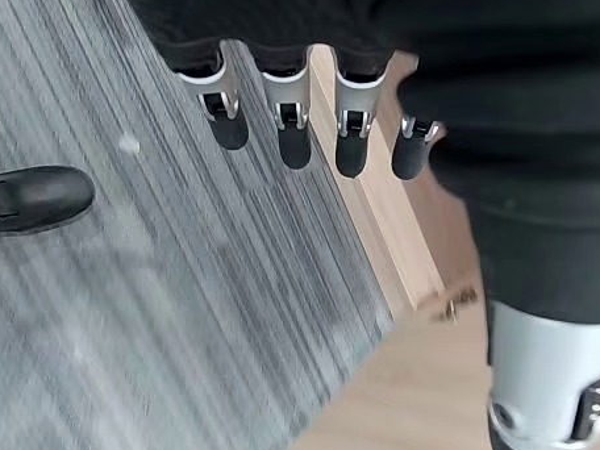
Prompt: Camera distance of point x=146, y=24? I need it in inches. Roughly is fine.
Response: 4 inches.

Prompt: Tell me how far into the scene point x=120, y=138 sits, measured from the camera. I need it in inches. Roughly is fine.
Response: 25 inches.

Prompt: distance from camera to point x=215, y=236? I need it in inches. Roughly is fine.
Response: 26 inches.

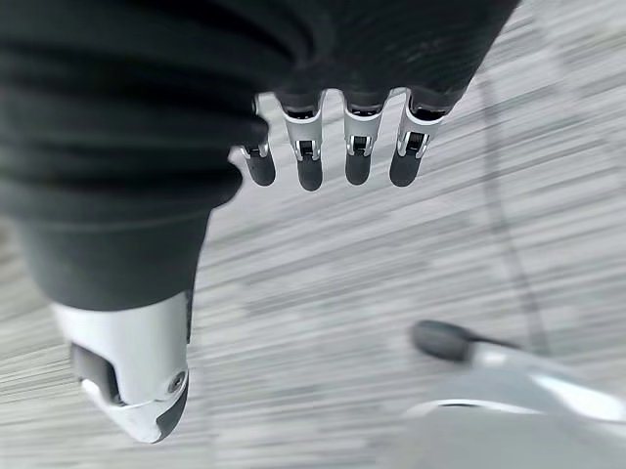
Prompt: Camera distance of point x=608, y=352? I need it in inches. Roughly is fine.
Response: 17 inches.

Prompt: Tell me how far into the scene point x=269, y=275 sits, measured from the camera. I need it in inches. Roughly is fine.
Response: 28 inches.

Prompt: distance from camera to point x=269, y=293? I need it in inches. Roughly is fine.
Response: 28 inches.

